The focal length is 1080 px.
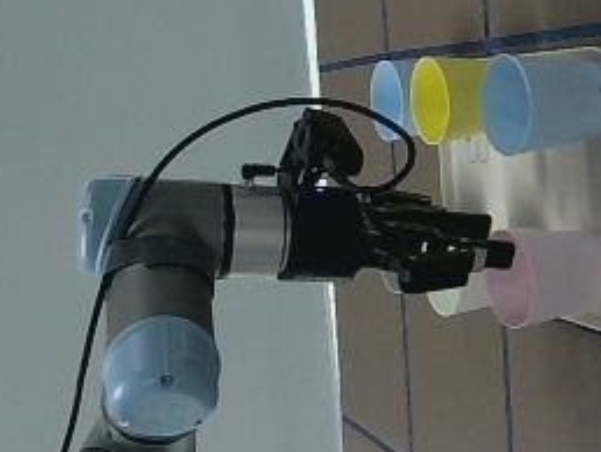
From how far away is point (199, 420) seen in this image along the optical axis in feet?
2.340

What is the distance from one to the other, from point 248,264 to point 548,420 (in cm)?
35.3

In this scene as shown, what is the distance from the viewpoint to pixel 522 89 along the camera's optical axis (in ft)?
2.680

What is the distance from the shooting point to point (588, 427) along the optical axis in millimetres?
924

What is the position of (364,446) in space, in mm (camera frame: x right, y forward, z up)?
(83, 1444, -287)

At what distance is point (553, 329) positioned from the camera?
95.8 centimetres

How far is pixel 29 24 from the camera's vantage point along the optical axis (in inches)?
71.89

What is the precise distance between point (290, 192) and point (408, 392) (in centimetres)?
54.3

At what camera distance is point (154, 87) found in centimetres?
190.9

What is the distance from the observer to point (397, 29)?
119.6 cm

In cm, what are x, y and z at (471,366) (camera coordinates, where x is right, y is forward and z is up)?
(17.2, 111.5, -14.2)

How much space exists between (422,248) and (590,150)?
0.171m

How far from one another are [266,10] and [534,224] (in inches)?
44.98

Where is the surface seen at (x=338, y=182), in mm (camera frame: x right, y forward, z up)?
(29, 813, 32)

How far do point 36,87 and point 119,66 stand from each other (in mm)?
152

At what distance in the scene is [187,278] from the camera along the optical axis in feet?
2.407

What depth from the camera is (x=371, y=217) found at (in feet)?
2.675

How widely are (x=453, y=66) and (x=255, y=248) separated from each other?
0.852 ft
